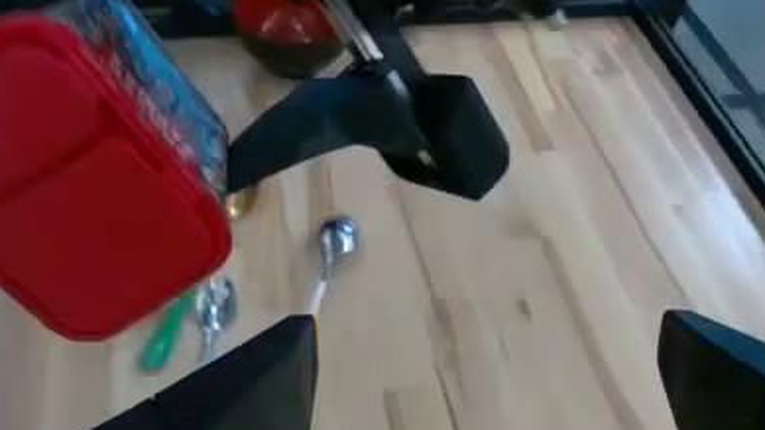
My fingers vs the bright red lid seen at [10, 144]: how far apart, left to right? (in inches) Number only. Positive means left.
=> +3.8
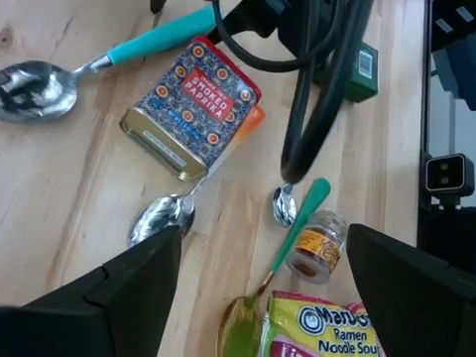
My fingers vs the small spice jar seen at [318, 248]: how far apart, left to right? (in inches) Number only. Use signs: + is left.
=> -2.2
